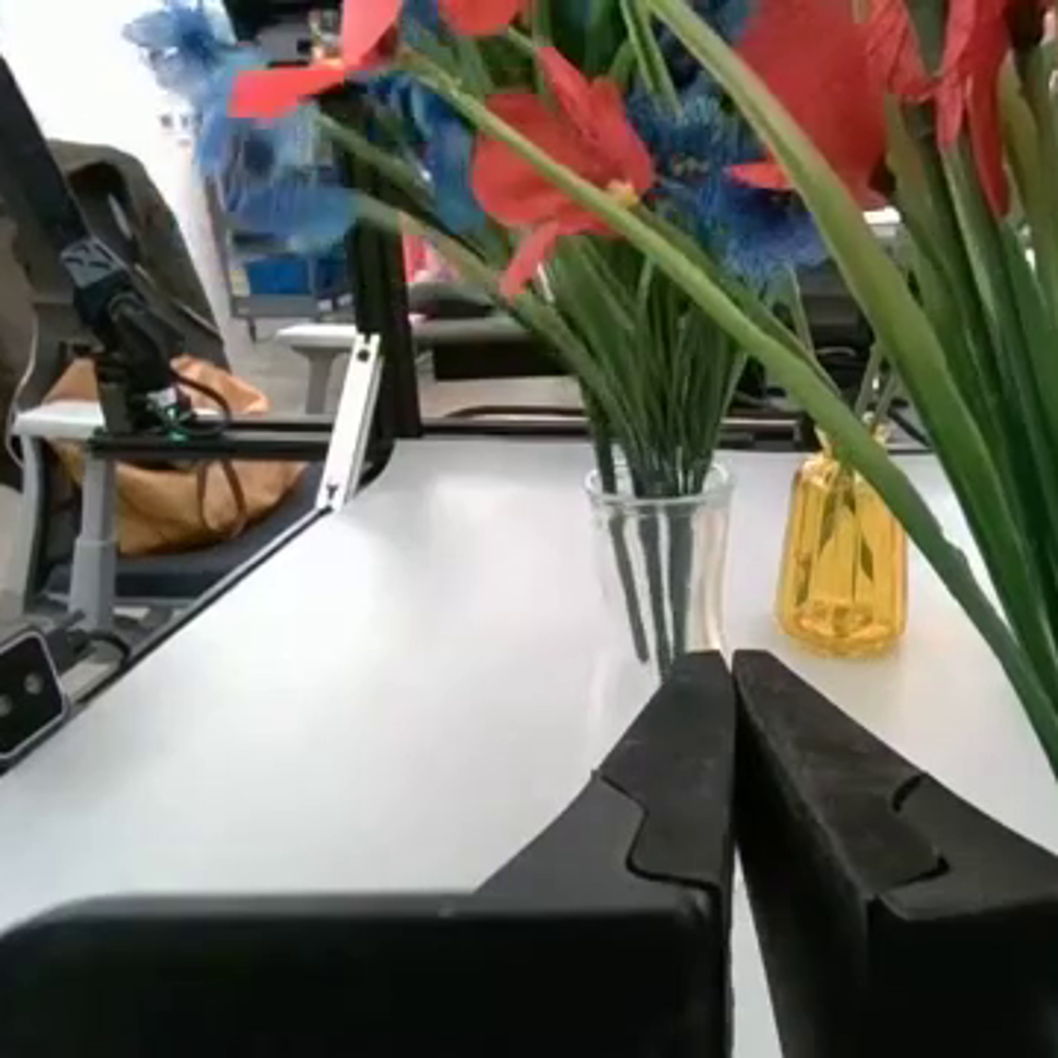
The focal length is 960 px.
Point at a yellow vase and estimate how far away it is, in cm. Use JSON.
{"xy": [844, 545], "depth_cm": 45.6}
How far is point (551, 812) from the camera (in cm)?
36.4
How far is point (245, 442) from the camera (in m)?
0.843
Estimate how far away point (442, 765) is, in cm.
39.5
